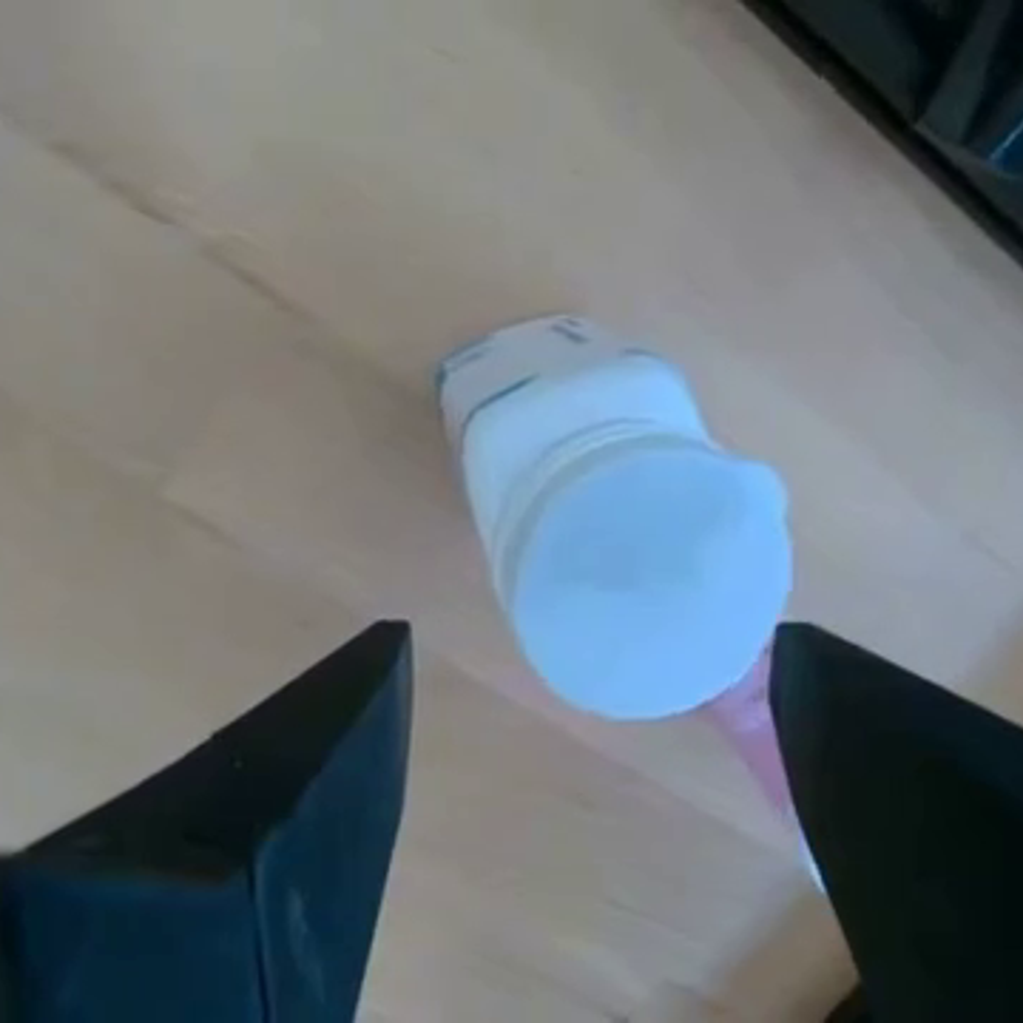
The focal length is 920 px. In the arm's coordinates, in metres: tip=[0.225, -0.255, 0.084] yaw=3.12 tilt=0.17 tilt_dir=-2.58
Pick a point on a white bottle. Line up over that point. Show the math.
White bottle: at (632, 521)
Going straight down, the gripper lands at: (566, 618)
Gap right in the image ≈ 0.009 m
Gap up in the image ≈ 0.013 m
Image right, in the arm's axes = (cos(yaw), sin(yaw)) = (cos(3.12), sin(3.12)) = (-1.000, 0.022)
Image up, in the arm's axes = (-sin(yaw), cos(yaw)) = (-0.022, -1.000)
Move = gap right * image right + gap up * image up = 0.009 * (-1.000, 0.022) + 0.013 * (-0.022, -1.000) = (-0.009, -0.013) m
Goal = tip + move = (0.225, -0.255) + (-0.009, -0.013) = (0.216, -0.268) m
Length of the move = sqrt((-0.009)^2 + (-0.013)^2) = 0.016 m
Lined up before moving (within 0.02 m)? 0.016 < 0.02, so yes
